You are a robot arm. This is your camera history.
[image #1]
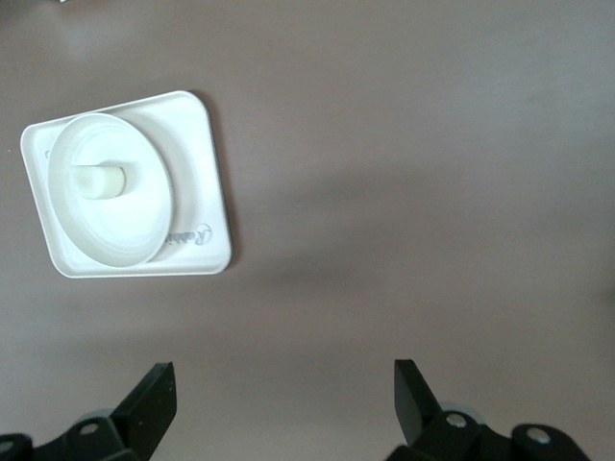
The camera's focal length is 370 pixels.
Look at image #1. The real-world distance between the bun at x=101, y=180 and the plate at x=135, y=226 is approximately 2.9 inches.
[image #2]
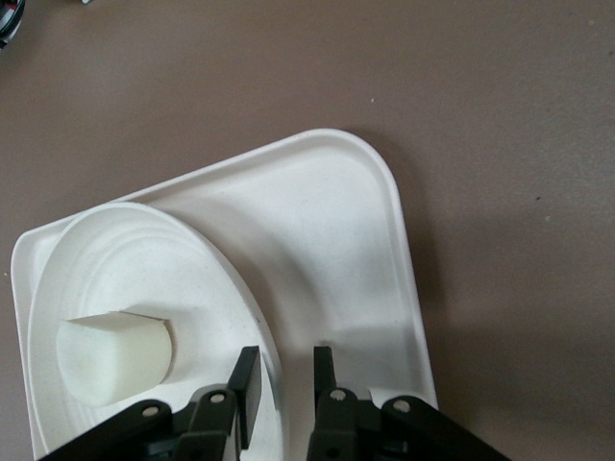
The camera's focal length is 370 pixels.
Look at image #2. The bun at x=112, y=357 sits 7.0 inches from the camera.
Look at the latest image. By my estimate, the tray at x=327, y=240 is 6.4 inches from the camera.
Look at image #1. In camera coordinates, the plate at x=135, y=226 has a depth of 19.3 inches.
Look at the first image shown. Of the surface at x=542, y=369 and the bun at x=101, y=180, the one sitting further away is the bun at x=101, y=180.
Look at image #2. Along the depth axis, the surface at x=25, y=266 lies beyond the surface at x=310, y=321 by 4.6 inches.
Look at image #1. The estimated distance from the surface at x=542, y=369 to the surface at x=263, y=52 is 17.1 inches.
